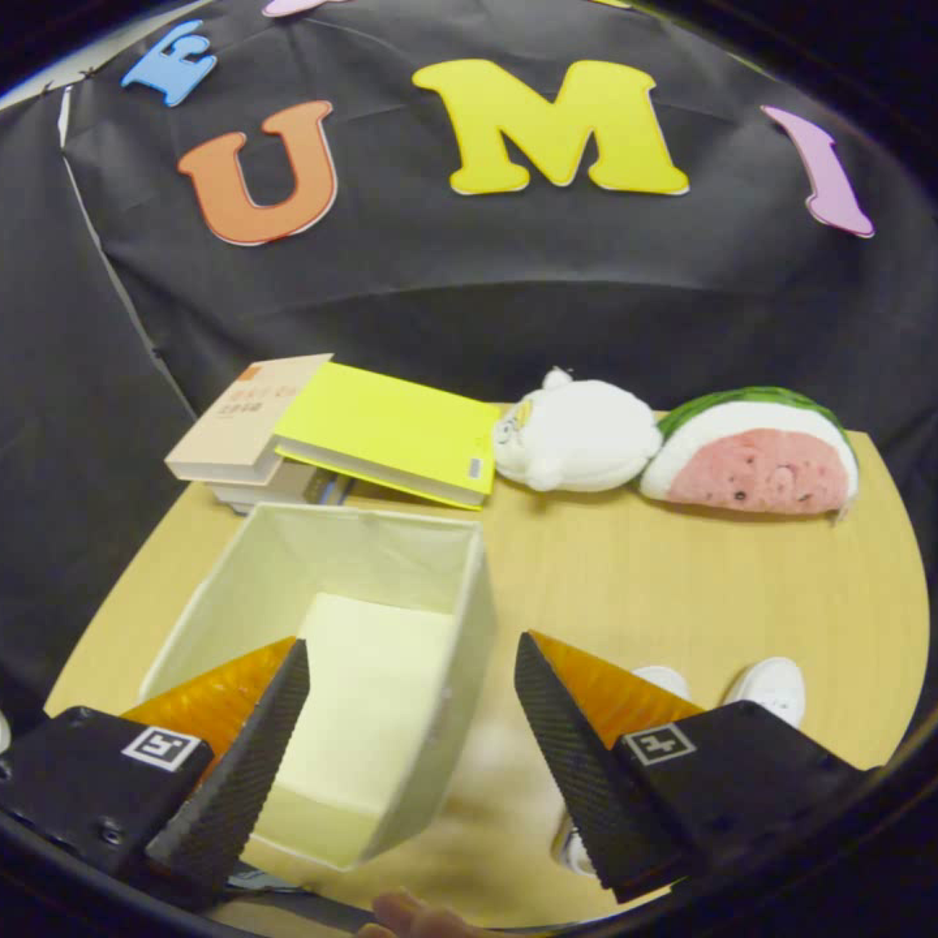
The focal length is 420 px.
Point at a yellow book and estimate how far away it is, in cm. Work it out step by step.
Position in the image: (379, 427)
Endpoints: (290, 405), (491, 460)
Apparent span = √((491 - 290)² + (460 - 405)²) = 208 px
True span ≈ 26.7 cm
Depth = focal length × true span / apparent span = 420 × 26.7 / 208 = 53.9 cm
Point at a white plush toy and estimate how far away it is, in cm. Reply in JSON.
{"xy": [576, 438], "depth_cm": 41.3}
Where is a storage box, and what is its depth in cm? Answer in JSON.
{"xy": [351, 577], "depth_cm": 39.7}
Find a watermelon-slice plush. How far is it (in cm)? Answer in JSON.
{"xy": [756, 454], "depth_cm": 31.7}
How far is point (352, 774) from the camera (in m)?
0.268
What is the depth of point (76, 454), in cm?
64.3
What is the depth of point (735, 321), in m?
0.384
